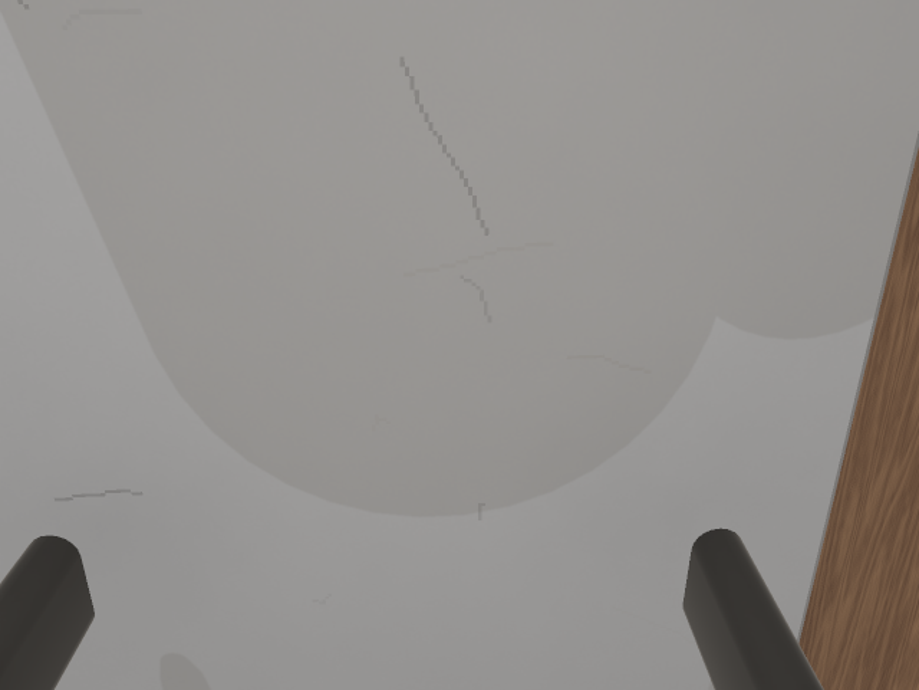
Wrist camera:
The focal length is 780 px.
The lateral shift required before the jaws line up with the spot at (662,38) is 45 mm to the right.
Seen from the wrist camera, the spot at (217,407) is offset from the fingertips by 32 mm to the left.
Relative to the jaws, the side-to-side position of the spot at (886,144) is 85 mm to the right.
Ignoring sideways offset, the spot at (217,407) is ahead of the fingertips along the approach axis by 16 mm.
